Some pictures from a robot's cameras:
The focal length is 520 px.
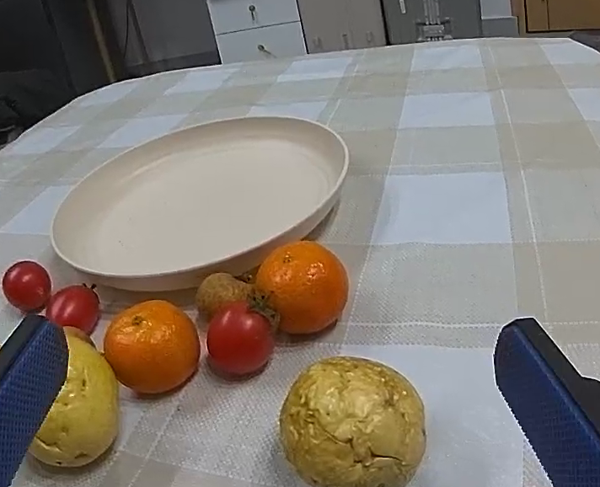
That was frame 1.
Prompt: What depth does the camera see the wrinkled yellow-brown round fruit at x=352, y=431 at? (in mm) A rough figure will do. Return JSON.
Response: {"answer_mm": 147}

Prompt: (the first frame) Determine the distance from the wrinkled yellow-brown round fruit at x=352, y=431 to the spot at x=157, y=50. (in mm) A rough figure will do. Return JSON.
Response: {"answer_mm": 2575}

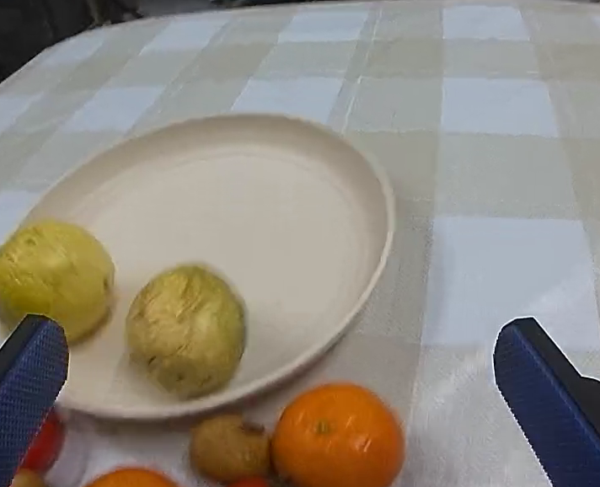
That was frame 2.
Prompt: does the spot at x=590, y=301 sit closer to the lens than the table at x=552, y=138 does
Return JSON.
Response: {"answer": true}

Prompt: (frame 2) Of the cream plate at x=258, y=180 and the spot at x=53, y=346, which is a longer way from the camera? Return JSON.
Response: {"answer": "cream plate at x=258, y=180"}

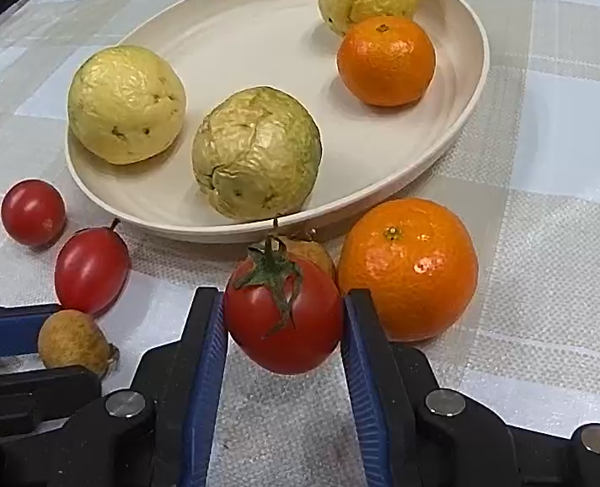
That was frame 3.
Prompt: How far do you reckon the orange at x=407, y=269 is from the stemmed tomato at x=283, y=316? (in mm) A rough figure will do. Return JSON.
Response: {"answer_mm": 42}

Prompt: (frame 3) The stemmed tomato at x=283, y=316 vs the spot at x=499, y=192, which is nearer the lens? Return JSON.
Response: {"answer": "stemmed tomato at x=283, y=316"}

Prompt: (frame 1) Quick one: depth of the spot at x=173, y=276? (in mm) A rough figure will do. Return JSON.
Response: {"answer_mm": 257}

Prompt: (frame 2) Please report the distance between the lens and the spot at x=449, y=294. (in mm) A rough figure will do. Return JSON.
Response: {"answer_mm": 226}

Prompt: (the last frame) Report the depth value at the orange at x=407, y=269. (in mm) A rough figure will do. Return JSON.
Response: {"answer_mm": 141}

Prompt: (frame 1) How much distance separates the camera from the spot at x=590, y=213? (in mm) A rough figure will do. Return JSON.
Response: {"answer_mm": 269}

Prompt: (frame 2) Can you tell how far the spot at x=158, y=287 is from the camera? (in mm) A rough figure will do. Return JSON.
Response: {"answer_mm": 187}

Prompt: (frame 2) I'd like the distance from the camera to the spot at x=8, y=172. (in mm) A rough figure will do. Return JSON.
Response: {"answer_mm": 372}

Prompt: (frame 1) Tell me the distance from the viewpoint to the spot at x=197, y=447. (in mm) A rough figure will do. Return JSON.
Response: {"answer_mm": 197}

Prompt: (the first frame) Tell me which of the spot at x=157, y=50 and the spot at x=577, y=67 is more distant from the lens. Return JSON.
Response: {"answer": "spot at x=157, y=50"}

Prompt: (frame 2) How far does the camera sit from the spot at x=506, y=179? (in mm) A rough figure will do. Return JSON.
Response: {"answer_mm": 274}

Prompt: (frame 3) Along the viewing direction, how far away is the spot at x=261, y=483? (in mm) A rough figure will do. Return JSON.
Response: {"answer_mm": 145}

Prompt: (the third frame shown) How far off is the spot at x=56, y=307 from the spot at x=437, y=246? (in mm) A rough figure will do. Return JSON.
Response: {"answer_mm": 137}

